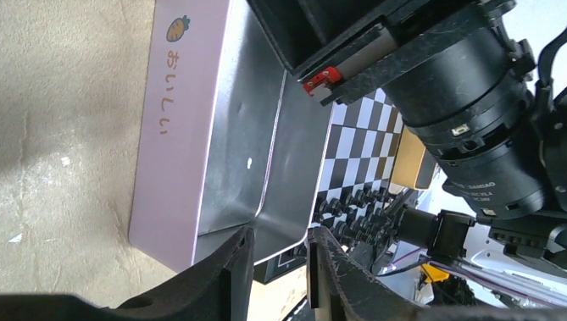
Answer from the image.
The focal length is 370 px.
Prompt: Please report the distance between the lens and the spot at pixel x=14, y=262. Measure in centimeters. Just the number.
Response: 16.0

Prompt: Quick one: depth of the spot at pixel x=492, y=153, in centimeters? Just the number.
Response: 16.5

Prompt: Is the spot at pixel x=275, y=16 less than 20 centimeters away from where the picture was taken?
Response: yes

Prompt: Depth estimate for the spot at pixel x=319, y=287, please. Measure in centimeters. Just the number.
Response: 9.3

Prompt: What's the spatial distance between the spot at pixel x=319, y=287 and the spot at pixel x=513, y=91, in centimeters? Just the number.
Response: 12.9

